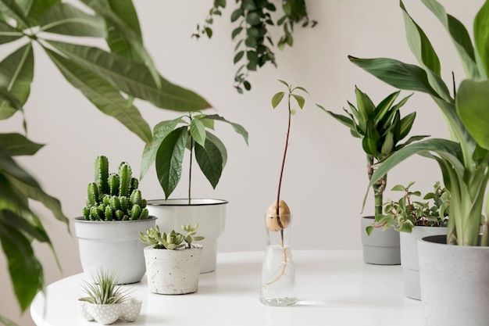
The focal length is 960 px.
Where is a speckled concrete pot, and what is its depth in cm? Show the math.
Pixel: (173, 270)
Endpoints: (146, 272), (199, 268)
Span in pixels = √((199 − 146)² + (272 − 268)²) = 53 px
Actual span ≈ 7.6 cm
Distance from the camera = focal length × actual span / span in pixels = 960 × 7.6 / 53 = 137.7 cm
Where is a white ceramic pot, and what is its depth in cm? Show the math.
Pixel: (193, 216)
Endpoints: (148, 200), (217, 238)
Span in pixels = √((217 − 148)² + (238 − 200)²) = 79 px
Actual span ≈ 12.6 cm
Distance from the camera = focal length × actual span / span in pixels = 960 × 12.6 / 79 = 153.1 cm
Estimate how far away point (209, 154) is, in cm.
156.0
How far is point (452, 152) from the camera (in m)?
1.101
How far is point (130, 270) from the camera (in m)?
1.459
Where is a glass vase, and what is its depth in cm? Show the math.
Pixel: (278, 266)
Endpoints: (277, 305), (280, 215)
Span in pixels = √((280 − 277)² + (305 − 215)²) = 90 px
Actual span ≈ 12.4 cm
Distance from the camera = focal length × actual span / span in pixels = 960 × 12.4 / 90 = 132.3 cm
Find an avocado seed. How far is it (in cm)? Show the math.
Pixel: (275, 219)
Endpoints: (272, 231), (283, 201)
Span in pixels = √((283 − 272)² + (231 − 201)²) = 32 px
Actual span ≈ 4.5 cm
Distance from the camera = focal length × actual span / span in pixels = 960 × 4.5 / 32 = 135.0 cm
